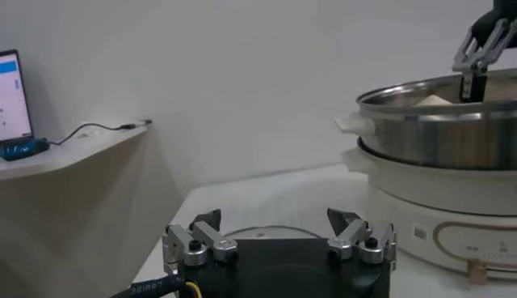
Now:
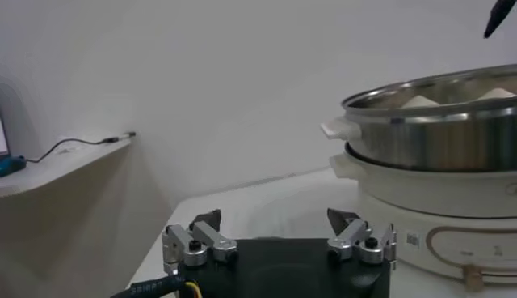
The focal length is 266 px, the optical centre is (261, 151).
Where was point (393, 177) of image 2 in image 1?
[404, 173]
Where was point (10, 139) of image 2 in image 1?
[33, 121]
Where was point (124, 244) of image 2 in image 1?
[136, 228]
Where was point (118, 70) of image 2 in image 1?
[137, 58]
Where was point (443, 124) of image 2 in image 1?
[456, 123]
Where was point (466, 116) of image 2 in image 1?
[479, 116]
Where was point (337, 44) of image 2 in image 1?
[353, 40]
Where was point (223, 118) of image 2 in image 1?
[237, 110]
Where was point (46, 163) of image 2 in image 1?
[67, 146]
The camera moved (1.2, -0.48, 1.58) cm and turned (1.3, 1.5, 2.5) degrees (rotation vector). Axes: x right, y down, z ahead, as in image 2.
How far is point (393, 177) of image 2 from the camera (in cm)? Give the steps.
In image 1: (404, 173)
Lens distortion: small
With the camera's turn undone = (404, 173) rotated by (-1.3, -1.5, -2.5) degrees = (396, 173)
Disparity in y = 173 - 177 = -4 px, too small to triangulate
Depth by eye ~ 32.9 cm
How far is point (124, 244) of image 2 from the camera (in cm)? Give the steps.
In image 1: (136, 228)
Lens distortion: small
With the camera's turn undone = (136, 228) rotated by (-1.3, -1.5, -2.5) degrees = (130, 241)
Disparity in x = 130 - 124 = 6 px, too small to triangulate
Depth by eye ~ 82.2 cm
